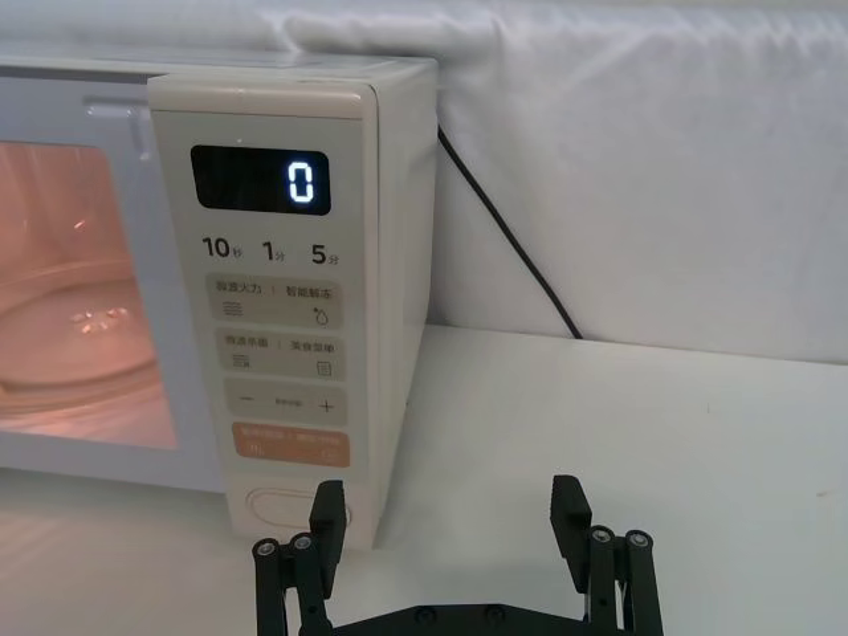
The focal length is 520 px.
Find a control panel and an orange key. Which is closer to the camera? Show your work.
Control panel: pixel (285, 280), depth ≈ 21.3 cm
Orange key: pixel (290, 443), depth ≈ 25.5 cm
Depths: 21.3 < 25.5
Closer to the camera: control panel
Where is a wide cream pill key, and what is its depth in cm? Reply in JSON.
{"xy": [285, 509], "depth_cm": 27.9}
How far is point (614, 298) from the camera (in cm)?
51.1
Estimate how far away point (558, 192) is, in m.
0.466
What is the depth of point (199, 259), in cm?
21.3
